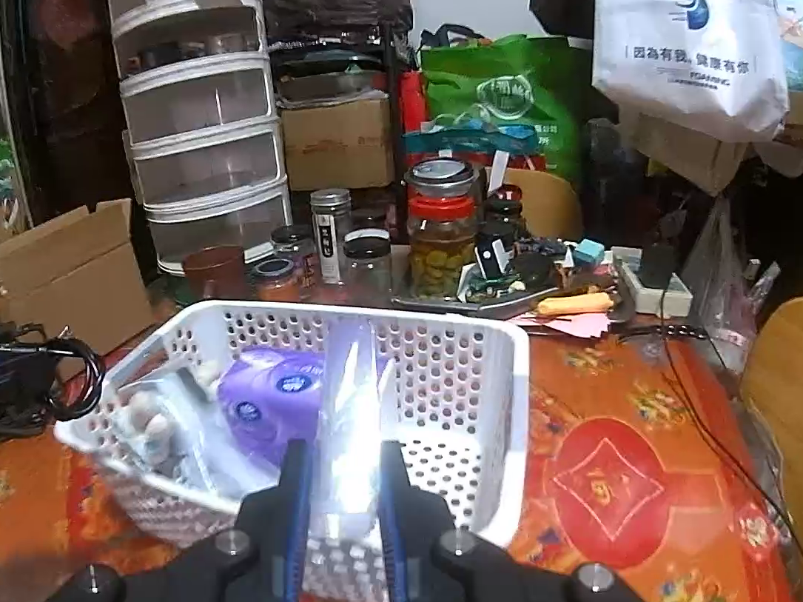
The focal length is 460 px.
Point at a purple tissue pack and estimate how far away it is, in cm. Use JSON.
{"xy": [266, 398], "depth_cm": 31.9}
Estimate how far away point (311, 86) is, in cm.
90.0
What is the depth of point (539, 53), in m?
0.811
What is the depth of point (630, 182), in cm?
89.1
